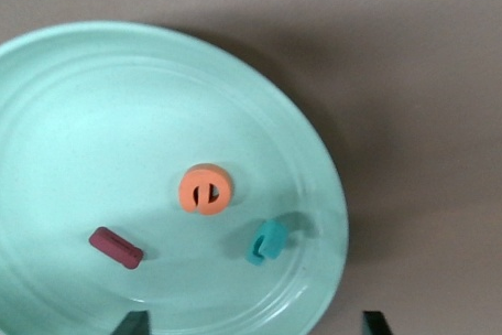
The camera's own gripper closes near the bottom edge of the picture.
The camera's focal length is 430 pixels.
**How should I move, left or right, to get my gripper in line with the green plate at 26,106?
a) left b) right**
a

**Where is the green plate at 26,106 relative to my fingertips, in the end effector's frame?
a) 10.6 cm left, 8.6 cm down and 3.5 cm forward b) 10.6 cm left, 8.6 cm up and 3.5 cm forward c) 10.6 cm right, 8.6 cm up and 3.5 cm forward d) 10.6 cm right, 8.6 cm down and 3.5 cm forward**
b

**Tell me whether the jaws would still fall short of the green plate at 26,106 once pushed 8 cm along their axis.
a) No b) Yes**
a

